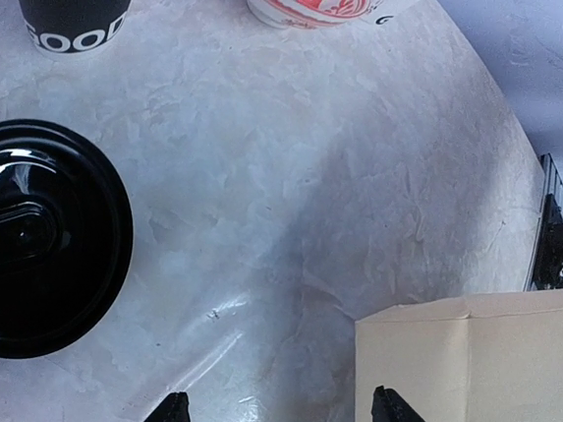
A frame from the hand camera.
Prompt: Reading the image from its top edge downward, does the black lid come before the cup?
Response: no

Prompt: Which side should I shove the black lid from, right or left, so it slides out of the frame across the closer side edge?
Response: right

